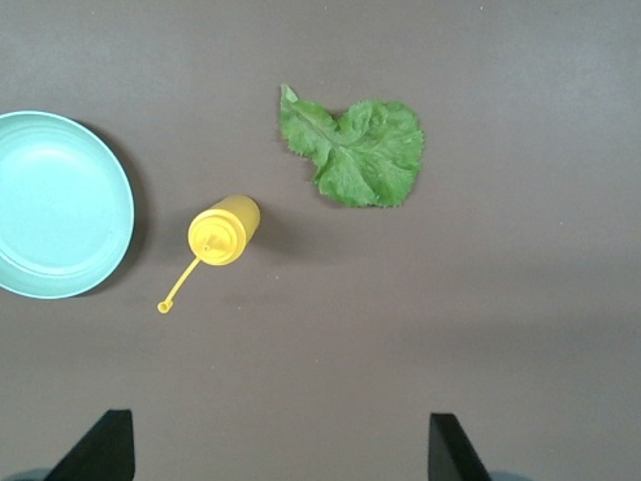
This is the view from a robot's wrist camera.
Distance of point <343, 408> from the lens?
23.5 in, roughly.
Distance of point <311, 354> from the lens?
23.0 in, roughly.
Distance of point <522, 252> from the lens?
22.0 in, roughly.
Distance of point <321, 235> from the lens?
21.9 in, roughly.
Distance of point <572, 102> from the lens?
20.8 in, roughly.
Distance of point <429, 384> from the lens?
23.3 in, roughly.
